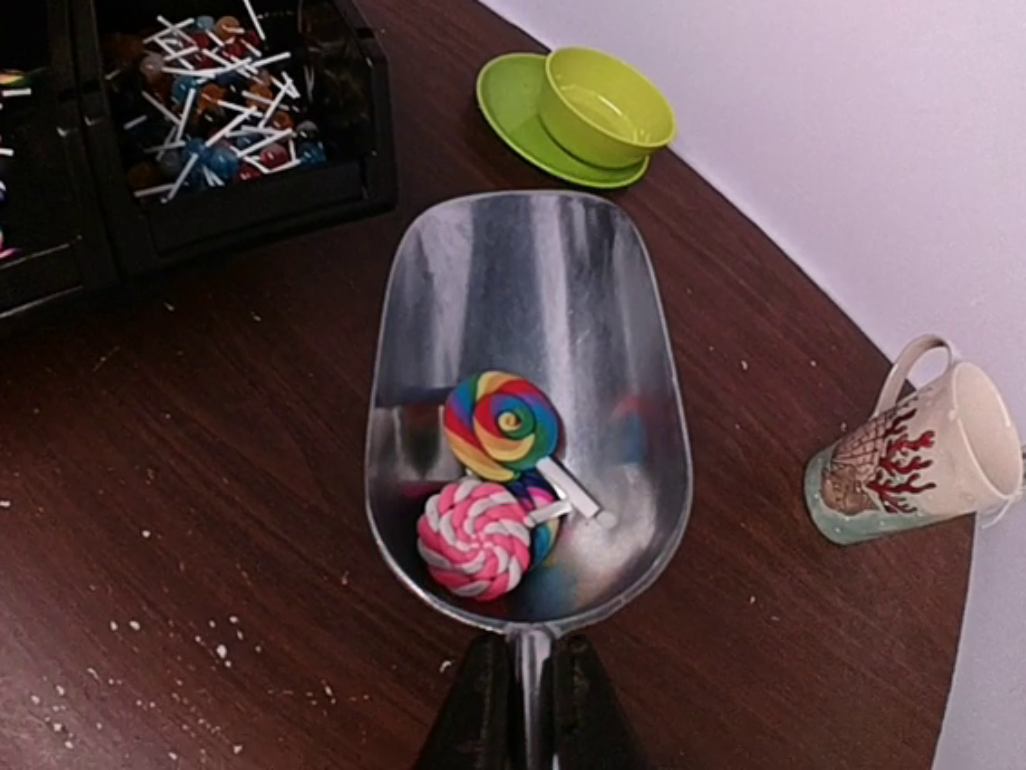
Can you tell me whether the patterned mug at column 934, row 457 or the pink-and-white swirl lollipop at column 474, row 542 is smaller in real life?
pink-and-white swirl lollipop

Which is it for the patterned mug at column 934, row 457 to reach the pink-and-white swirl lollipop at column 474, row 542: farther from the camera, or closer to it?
closer

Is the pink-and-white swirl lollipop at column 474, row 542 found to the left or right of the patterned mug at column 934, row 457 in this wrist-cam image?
left

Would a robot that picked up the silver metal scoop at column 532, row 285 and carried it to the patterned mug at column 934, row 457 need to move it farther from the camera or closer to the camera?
farther

